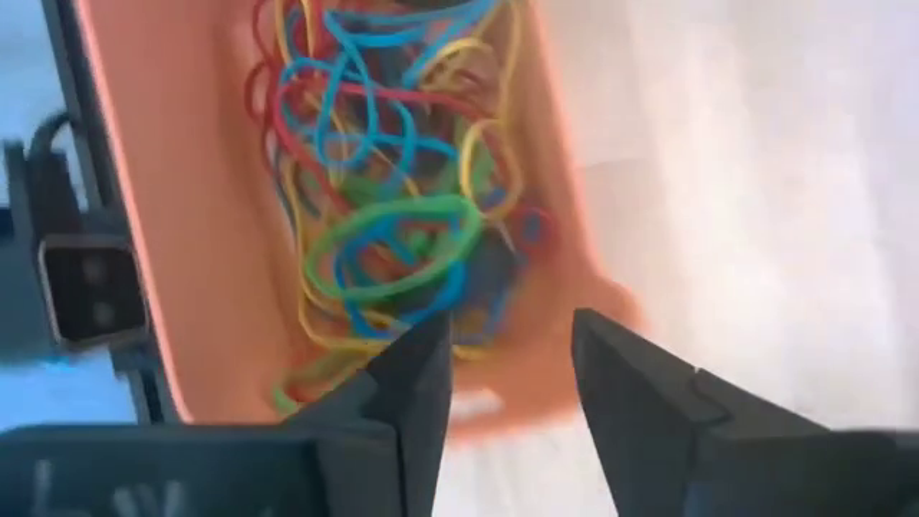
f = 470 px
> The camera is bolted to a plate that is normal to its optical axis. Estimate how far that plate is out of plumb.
88 degrees.
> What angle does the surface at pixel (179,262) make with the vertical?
9 degrees.
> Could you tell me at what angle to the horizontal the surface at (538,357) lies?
82 degrees.
